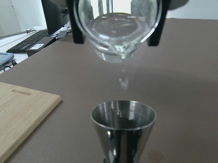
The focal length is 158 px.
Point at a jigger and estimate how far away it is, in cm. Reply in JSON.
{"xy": [123, 126], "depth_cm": 14.4}
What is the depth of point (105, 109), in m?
0.138
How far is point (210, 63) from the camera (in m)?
0.573
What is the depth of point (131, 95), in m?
0.446
